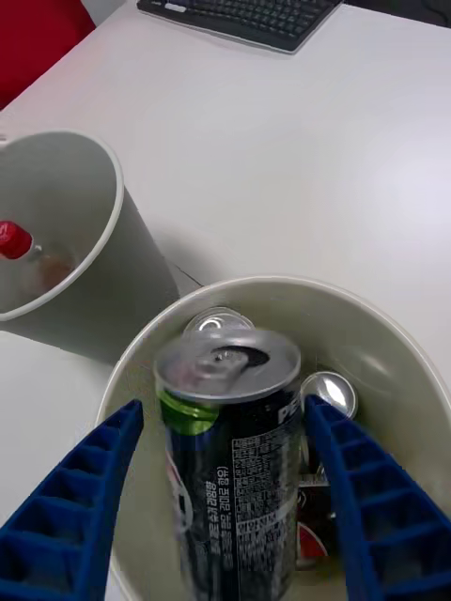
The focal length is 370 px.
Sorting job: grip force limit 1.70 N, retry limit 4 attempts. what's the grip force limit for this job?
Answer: 1.70 N
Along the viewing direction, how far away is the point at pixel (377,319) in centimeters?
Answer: 22.6 centimeters
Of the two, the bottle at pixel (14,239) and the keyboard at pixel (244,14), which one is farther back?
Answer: The keyboard
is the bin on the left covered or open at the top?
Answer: open at the top
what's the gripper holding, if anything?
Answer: It's holding a black drink can with a green band near the top.
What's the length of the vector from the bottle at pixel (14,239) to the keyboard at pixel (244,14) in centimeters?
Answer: 68.9 centimeters
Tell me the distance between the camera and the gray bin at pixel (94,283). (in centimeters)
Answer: 30.8 centimeters
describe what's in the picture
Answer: A blue-fingered gripper has a black drink can over a pale bin with more cans in it, next to a gray bin holding a red-capped bottle, with a black keyboard further back on the white table.
